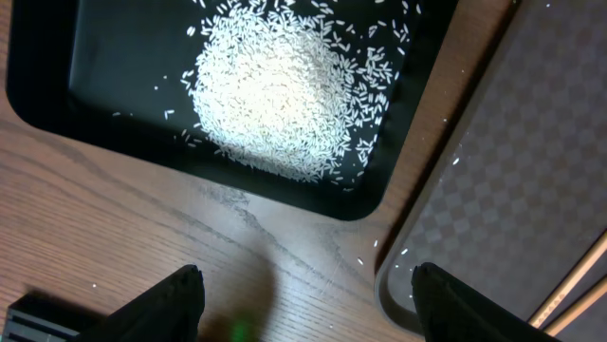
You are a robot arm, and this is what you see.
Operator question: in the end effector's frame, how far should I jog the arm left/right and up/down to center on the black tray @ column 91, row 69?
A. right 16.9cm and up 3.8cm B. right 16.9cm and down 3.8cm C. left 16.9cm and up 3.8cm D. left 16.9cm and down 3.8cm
C.
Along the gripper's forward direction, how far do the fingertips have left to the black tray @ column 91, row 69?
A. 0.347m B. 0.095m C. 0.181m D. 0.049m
C.
